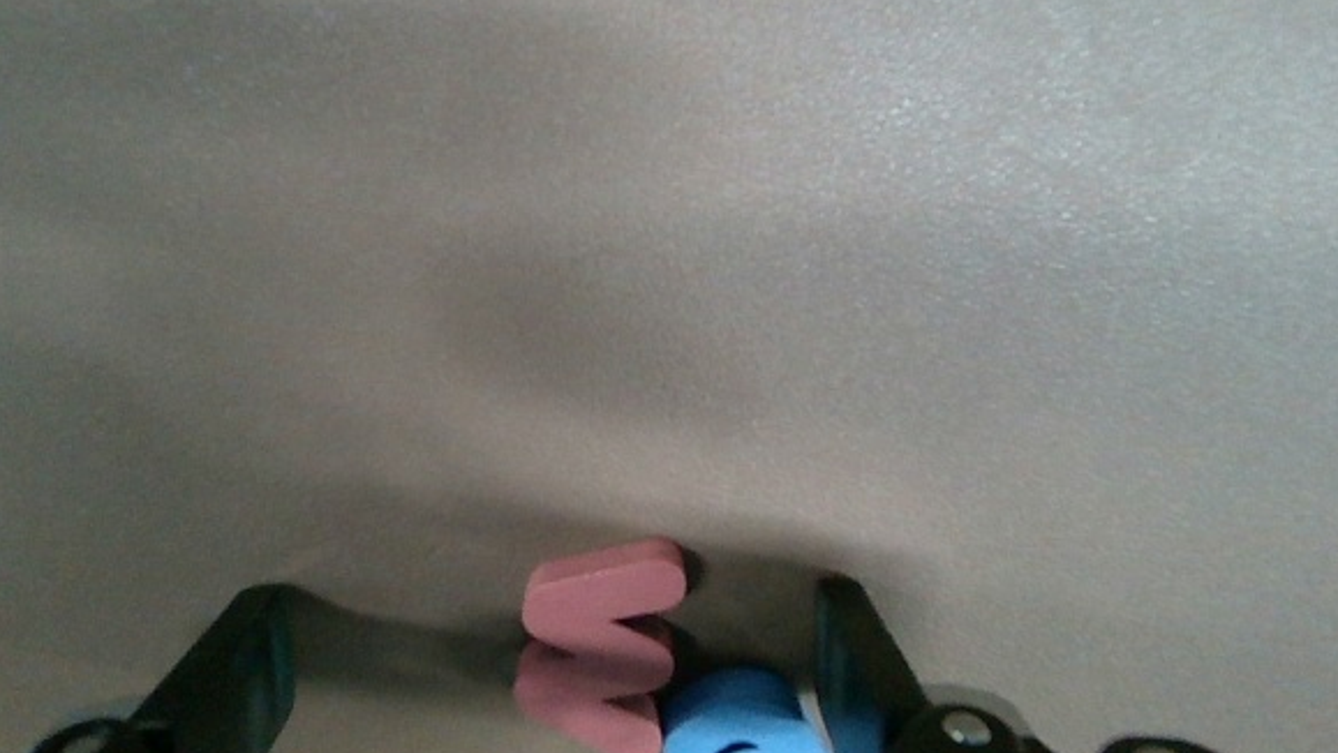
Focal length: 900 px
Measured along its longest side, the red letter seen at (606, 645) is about 3.3 centimeters.
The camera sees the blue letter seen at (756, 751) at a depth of 13.8 centimeters.
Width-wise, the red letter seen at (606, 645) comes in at 2.3 centimeters.
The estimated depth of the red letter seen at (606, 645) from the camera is 13.9 centimeters.
